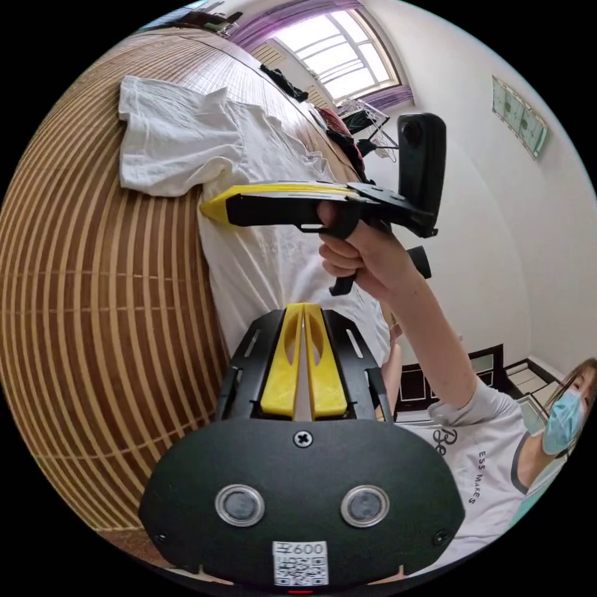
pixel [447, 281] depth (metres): 2.16
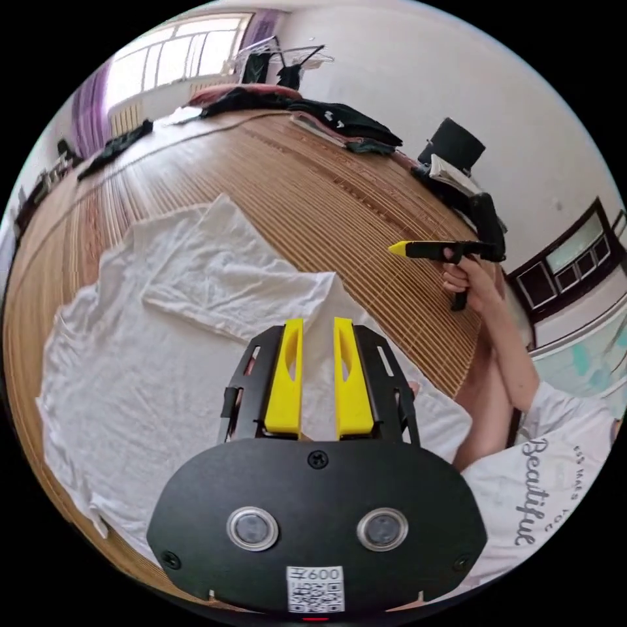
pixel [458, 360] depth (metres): 0.27
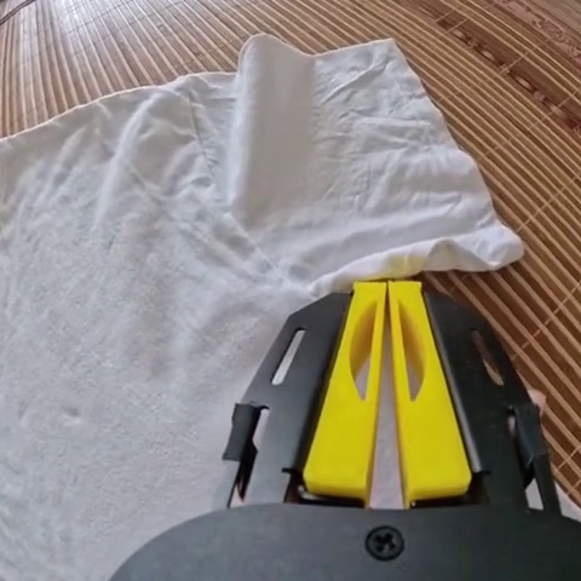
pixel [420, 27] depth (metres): 0.24
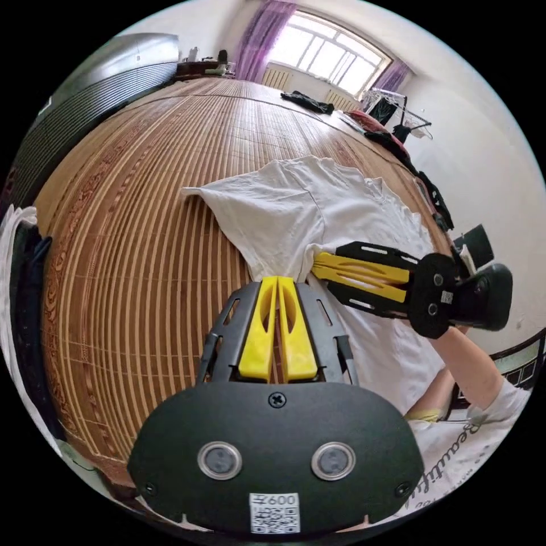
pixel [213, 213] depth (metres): 0.19
